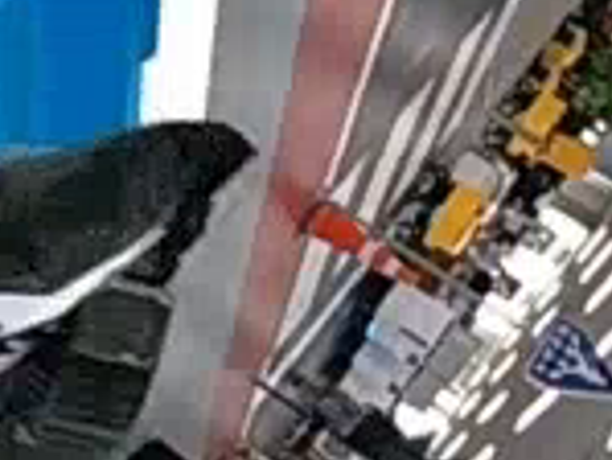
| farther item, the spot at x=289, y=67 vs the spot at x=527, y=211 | spot at x=527, y=211 |
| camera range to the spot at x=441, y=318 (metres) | 8.32 |
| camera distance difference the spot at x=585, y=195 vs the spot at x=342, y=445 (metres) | 2.07 |
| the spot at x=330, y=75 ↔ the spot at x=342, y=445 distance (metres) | 5.13 |
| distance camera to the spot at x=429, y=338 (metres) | 8.42 |
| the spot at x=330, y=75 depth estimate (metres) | 4.05 |
